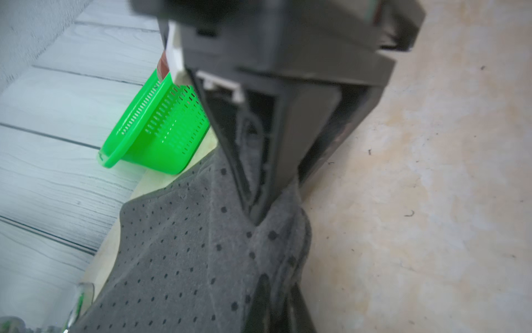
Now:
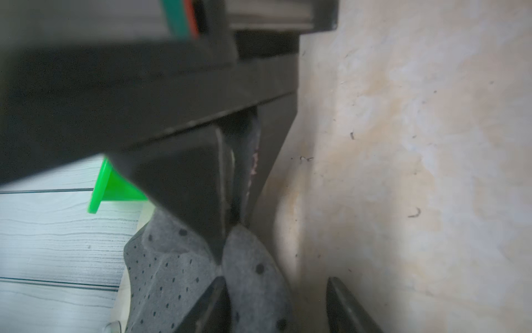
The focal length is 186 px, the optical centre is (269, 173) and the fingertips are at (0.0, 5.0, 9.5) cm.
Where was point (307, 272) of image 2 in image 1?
[316, 249]
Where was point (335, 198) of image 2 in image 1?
[348, 195]
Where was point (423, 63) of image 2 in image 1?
[431, 113]
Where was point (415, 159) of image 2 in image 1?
[415, 176]
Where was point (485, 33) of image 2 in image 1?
[477, 102]
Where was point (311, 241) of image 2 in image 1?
[322, 225]
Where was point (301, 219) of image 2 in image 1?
[316, 208]
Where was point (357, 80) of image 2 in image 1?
[380, 112]
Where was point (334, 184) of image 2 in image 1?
[349, 185]
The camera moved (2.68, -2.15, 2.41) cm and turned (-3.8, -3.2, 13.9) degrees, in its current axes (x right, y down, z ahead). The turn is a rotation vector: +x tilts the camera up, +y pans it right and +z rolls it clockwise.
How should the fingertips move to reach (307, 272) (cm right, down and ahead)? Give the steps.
In image 1: (316, 249)
Lens distortion: small
Corrected for the turn = (316, 249) rotated by (3.8, 3.2, -13.9) degrees = (341, 222)
Shift in y = 222 - 272 = -50 px
Pixels from centre = 222 - 173 = 49 px
Depth = (focal length × move down - pixels from centre × move ahead) / shift = (186 × (-2.15) - 49 × 2.41) / (-50) = (-399.9 - 118.09) / (-50) = -517.99 / (-50) = 10.4 cm
Right of the camera ≈ 2.1 cm
Down from the camera ≈ 5.2 cm
Offset = (right, down, depth) - fingertips = (2.1, 5.2, 10.4) - (0.0, 5.0, 9.5) = (2.1, 0.2, 0.9) cm
Between the fingers? maybe
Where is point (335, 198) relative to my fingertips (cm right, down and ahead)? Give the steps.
In image 1: (348, 195)
Lens distortion: small
Corrected for the turn = (348, 195) rotated by (3.8, 3.2, -13.9) degrees = (362, 162)
Shift in y = 162 - 198 = -36 px
Pixels from centre = 162 - 173 = -11 px
Depth = (focal length × move down - pixels from centre × move ahead) / shift = (186 × (-2.15) - (-11) × 2.41) / (-36) = (-399.9 - (-26.51)) / (-36) = -373.39 / (-36) = 10.4 cm
Right of the camera = (x - centre x) × depth / focal length = (335 - 269) × 10.4 / 186 = 3.7 cm
Down from the camera = (y - centre y) × depth / focal length = (198 - 173) × 10.4 / 186 = 1.4 cm
Offset = (right, down, depth) - fingertips = (3.7, 1.4, 10.4) - (0.0, 5.0, 9.5) = (3.7, -3.6, 0.9) cm
Between the fingers? no
